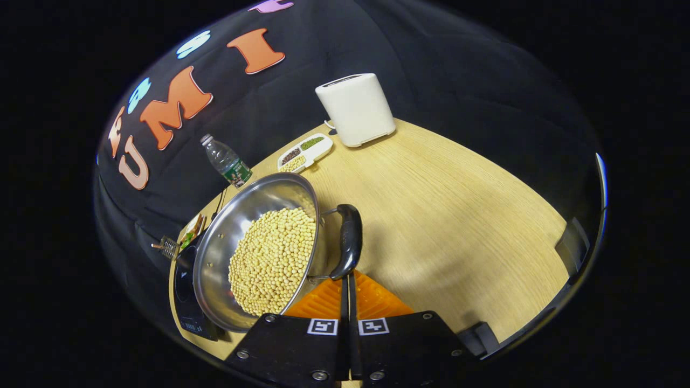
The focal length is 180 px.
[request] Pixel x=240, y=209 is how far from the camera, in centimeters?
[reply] 27.5 centimeters
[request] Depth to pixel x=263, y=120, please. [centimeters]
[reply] 53.9 centimeters
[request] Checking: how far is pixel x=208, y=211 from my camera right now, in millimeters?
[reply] 516 millimeters
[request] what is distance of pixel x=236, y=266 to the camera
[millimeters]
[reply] 226 millimeters
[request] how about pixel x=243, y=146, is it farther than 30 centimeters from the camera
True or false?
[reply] true
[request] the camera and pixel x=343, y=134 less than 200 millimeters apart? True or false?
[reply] false
